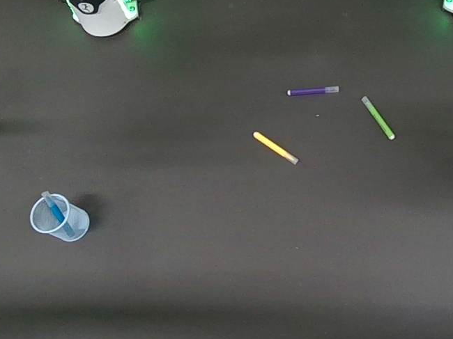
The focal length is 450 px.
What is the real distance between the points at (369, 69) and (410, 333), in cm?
65.3
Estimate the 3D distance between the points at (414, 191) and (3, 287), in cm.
97.3
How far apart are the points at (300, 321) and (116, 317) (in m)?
0.405
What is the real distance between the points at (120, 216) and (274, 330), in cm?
44.7
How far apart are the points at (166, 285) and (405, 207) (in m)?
0.579
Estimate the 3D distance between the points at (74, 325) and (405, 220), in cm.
77.7
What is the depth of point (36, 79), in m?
1.231
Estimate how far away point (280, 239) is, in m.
1.051
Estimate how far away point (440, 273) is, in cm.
100.6
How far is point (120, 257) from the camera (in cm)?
104.7
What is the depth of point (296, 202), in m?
1.081
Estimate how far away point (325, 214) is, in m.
1.068
